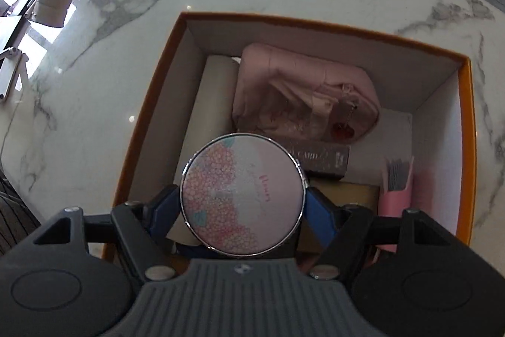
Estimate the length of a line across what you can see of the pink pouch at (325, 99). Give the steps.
True size ≈ 12.2 cm
Endpoints: (236, 84), (380, 109)
Size in the image = √((380 - 236)² + (109 - 84)²) = 146 px
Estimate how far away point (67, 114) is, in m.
0.331
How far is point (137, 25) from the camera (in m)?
0.352
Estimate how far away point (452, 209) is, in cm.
15.1
